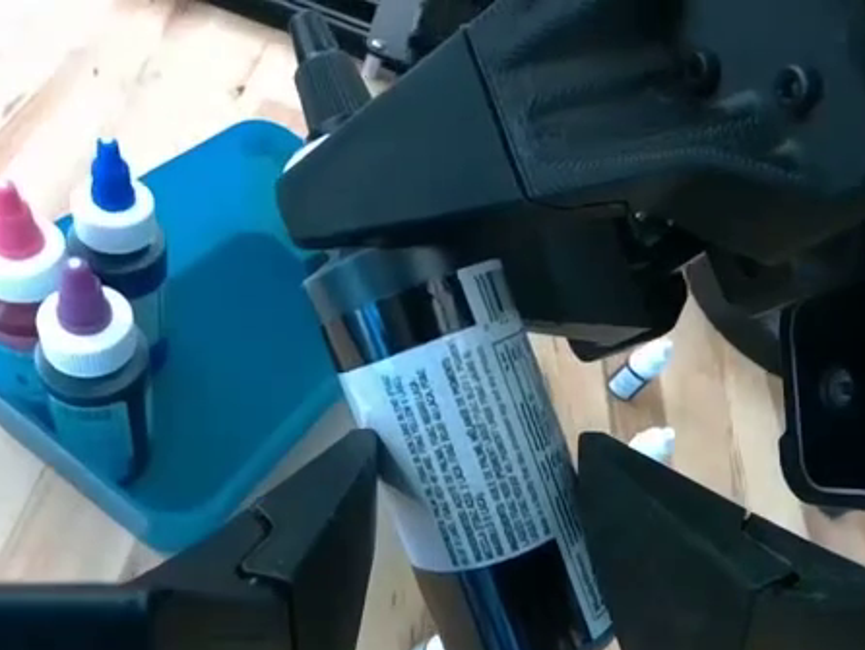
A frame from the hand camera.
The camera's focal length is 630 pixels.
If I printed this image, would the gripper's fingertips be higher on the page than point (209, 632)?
yes

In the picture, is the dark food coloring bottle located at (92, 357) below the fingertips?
no

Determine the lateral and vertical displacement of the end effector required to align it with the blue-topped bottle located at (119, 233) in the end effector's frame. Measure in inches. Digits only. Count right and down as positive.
(-4.7, -0.8)

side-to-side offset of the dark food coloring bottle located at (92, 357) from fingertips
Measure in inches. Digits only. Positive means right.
-4.4

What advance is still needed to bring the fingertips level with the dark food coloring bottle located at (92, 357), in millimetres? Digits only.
80

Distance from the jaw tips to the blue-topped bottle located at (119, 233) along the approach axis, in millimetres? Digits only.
122

